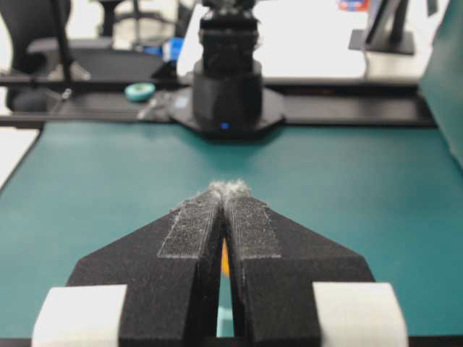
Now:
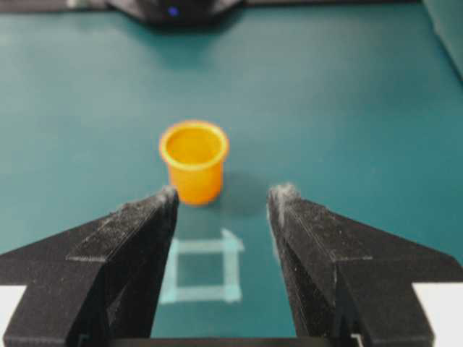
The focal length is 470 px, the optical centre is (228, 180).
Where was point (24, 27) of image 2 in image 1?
[100, 133]
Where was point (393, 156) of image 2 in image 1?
[413, 251]
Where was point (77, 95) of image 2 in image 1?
[140, 186]
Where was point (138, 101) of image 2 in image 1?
[191, 194]
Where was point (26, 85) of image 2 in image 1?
[99, 176]
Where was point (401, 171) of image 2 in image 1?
[421, 264]
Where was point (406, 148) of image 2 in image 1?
[425, 245]
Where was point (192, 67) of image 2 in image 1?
[237, 170]
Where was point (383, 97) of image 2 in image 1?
[404, 202]
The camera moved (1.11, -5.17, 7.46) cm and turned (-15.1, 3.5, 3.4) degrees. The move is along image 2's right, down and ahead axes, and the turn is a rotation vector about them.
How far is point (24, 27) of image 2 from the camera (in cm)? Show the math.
Match in image 1: (100, 133)
Lens distortion: small
With the camera's turn undone = (100, 133) rotated by (15.1, -3.5, -3.4) degrees = (53, 9)
Parallax in x = 53 − 24 = 29 px
Pixels from centre = 53 − 228 = -175 px
Depth = (focal length × move right − pixels from centre × move ahead) / parallax = (470 × 1.11 − (-175) × 7.46) / 29 = (521.7 − (-1305.5)) / 29 = 1827.2 / 29 = 63.0 cm
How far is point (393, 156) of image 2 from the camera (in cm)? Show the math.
Match in image 1: (413, 251)
Lens distortion: small
With the camera's turn undone = (413, 251) rotated by (15.1, -3.5, -3.4) degrees = (380, 116)
Parallax in y = 116 − 156 = -40 px
Pixels from centre = 116 − 180 = -64 px
Depth = (focal length × move down − pixels from centre × move ahead) / parallax = (470 × (-5.17) − (-64) × 7.46) / (-40) = (-2429.9 − (-477.44)) / (-40) = -1952.46 / (-40) = 48.8 cm
